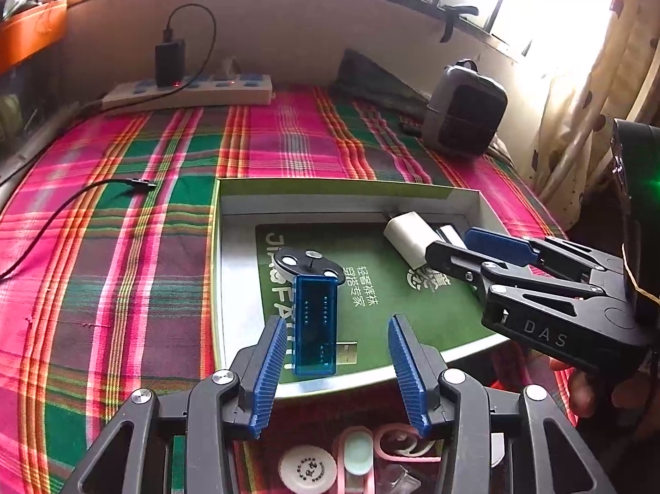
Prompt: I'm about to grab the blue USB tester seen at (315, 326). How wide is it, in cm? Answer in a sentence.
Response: A grasp on the blue USB tester seen at (315, 326) requires a jaw opening of about 2.2 centimeters.

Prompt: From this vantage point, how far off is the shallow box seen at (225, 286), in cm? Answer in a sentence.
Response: From the lens, the shallow box seen at (225, 286) is about 17.0 centimeters away.

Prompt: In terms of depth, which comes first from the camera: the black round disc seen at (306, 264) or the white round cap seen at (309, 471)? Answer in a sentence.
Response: Depth-wise, of the black round disc seen at (306, 264) and the white round cap seen at (309, 471), the nearer is the white round cap.

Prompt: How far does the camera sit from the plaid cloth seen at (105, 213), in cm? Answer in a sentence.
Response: Seen from the camera, the plaid cloth seen at (105, 213) lies at a depth of 17.9 centimeters.

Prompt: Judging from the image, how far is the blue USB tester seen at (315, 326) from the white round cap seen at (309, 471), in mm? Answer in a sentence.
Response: The straight-line distance between the blue USB tester seen at (315, 326) and the white round cap seen at (309, 471) is 75 millimeters.

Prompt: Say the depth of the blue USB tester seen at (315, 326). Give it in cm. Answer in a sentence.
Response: The depth of the blue USB tester seen at (315, 326) is 14.3 centimeters.

